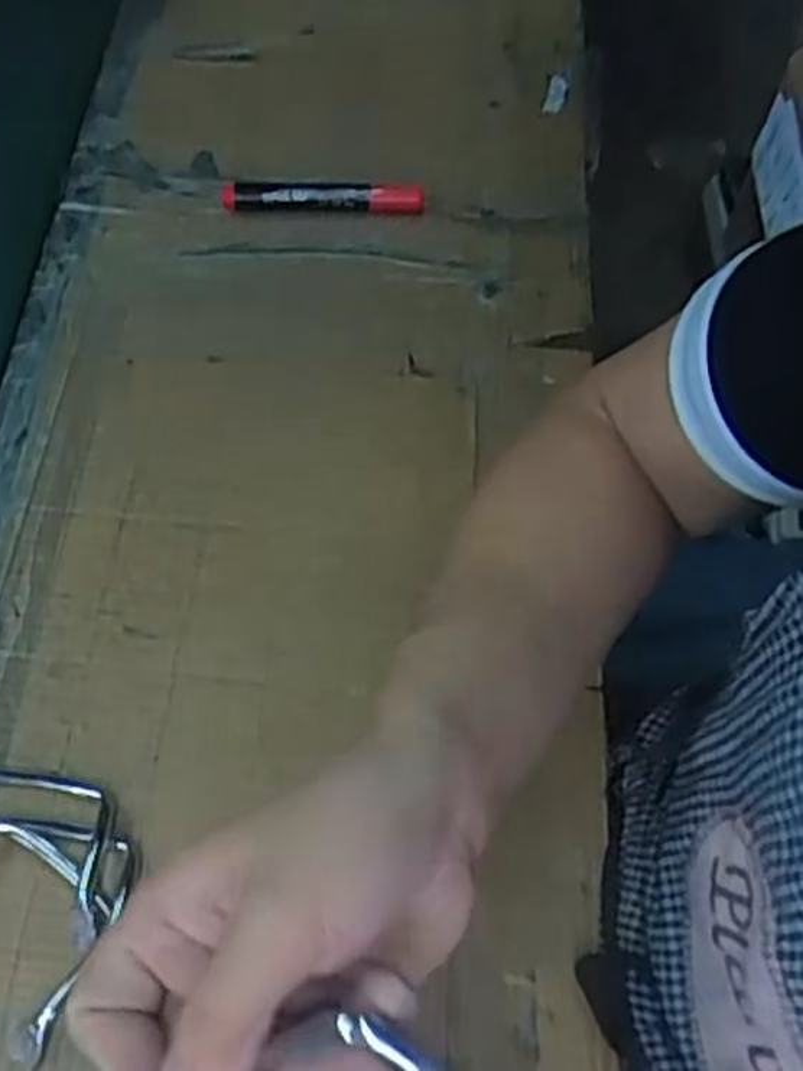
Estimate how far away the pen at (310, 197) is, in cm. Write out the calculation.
Edges: (221, 196), (425, 200)
Real size across the view ≈ 13.4 cm
Apparent size = √((425 − 221)² + (200 − 196)²) = 204 px
Focal length ≈ 1050 px
Distance = focal length × real size ÷ apparent size = 1050 × 13.4 ÷ 204 = 69.0 cm
